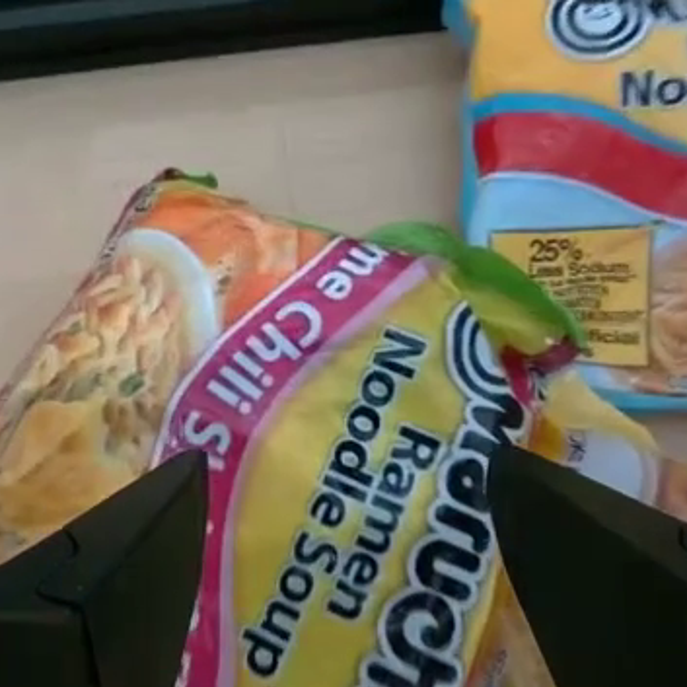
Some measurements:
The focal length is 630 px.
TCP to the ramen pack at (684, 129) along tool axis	3 in.
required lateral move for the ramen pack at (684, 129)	Right.
